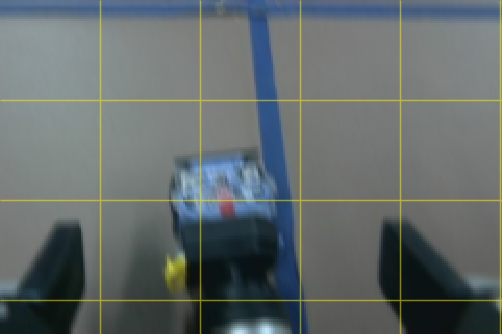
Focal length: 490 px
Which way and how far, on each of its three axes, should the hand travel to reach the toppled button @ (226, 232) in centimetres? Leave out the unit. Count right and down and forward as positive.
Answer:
(-0.1, -0.1, +0.2)
